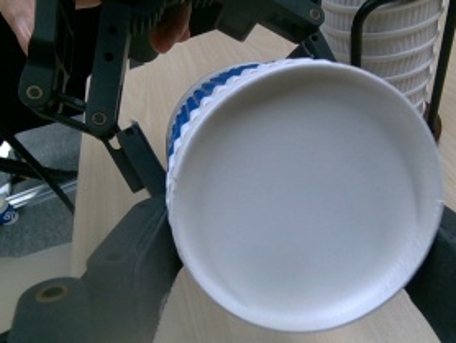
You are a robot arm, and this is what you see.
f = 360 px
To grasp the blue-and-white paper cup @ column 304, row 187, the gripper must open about 5.8 cm.
